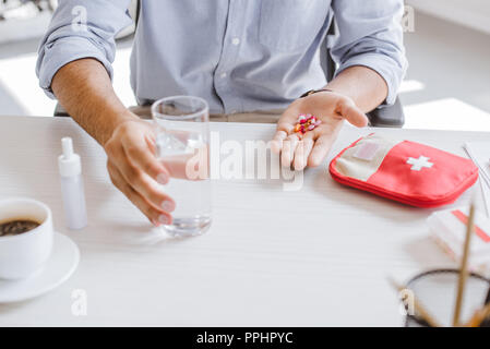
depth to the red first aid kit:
102.5cm
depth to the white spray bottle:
94.7cm
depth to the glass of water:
93.4cm
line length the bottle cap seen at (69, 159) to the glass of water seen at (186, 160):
12.5cm
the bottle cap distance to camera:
93.6cm
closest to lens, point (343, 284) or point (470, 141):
point (343, 284)
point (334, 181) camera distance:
105.9cm
